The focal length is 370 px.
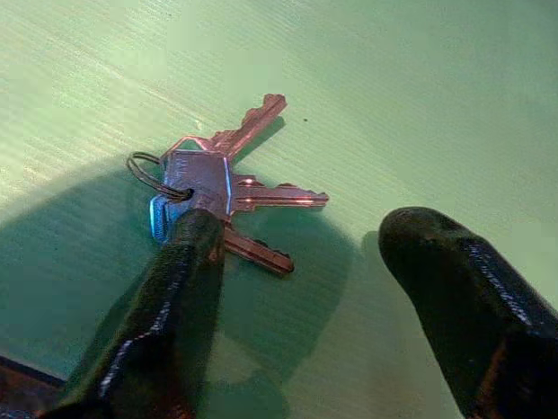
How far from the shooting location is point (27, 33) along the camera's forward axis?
4.29 inches

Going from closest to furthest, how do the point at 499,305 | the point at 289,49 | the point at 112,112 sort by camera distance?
1. the point at 499,305
2. the point at 112,112
3. the point at 289,49

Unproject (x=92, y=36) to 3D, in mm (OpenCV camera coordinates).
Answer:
(-59, -55, 115)

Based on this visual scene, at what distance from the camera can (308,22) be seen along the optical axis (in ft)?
0.477

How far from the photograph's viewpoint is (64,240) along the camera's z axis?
0.095 metres

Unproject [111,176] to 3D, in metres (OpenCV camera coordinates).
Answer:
(-0.048, -0.009, 0.104)

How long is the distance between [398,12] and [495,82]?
57mm

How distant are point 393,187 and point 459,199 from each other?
29 mm

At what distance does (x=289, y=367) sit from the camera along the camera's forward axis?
99mm

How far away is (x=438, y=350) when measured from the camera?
0.268 feet

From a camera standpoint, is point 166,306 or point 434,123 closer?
point 166,306

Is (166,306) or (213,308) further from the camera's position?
(213,308)

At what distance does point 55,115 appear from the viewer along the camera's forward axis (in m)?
0.105

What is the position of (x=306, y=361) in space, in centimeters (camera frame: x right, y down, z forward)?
(0.8, 4.2, 10.0)

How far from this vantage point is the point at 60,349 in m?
0.085

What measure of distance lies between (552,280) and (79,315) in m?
0.159

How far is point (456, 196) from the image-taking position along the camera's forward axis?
138 millimetres

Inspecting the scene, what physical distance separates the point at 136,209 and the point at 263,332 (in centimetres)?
4.9

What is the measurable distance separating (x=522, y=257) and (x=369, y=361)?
7.8cm

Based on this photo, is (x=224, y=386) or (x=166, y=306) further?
(x=224, y=386)

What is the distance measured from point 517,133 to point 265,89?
11.8 centimetres

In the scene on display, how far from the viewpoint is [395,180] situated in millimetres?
132

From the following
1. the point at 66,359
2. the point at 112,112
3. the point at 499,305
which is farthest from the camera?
the point at 112,112
